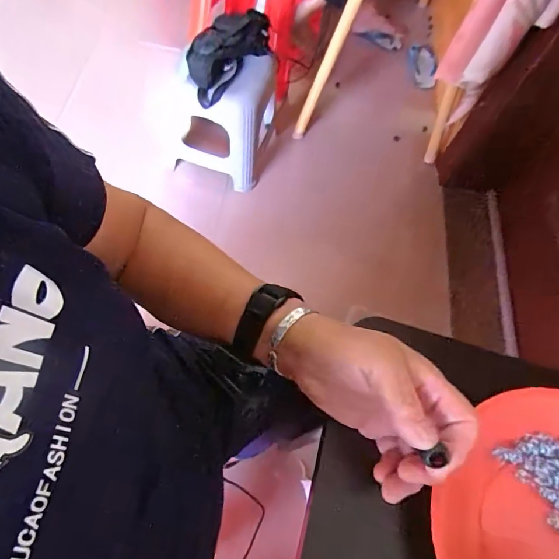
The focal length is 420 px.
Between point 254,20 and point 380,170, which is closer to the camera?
point 254,20

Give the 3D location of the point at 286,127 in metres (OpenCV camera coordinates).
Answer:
(0.017, -0.569, 1.588)

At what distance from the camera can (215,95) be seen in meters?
1.108

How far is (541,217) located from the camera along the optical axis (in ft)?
4.272

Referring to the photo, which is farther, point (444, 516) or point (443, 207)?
point (443, 207)

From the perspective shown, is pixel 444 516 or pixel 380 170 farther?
pixel 380 170

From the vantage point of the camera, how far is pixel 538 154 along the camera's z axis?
1265mm

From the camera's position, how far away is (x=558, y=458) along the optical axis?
12.92 inches

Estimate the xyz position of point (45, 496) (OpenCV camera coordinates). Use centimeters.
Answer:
(-10.5, 9.7, 17.6)

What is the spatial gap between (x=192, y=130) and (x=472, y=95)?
91.6 cm

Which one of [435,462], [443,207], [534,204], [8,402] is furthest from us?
[443,207]

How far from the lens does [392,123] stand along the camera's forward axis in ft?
5.388

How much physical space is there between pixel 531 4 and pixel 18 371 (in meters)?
1.258

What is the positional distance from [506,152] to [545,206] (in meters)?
0.192

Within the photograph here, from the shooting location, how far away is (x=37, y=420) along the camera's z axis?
182mm

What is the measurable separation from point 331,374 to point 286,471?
82.8cm

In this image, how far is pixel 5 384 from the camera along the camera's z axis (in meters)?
0.175

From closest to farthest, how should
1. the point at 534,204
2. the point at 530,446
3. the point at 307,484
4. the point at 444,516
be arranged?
the point at 444,516, the point at 530,446, the point at 307,484, the point at 534,204

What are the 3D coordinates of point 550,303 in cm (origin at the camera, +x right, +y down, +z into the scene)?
(77.7, 7.1, 130.4)

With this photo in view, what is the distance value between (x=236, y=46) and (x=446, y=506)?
4.005ft

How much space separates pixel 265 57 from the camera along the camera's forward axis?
1.187 m

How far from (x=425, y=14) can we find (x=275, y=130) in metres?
1.068

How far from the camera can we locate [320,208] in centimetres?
159.6
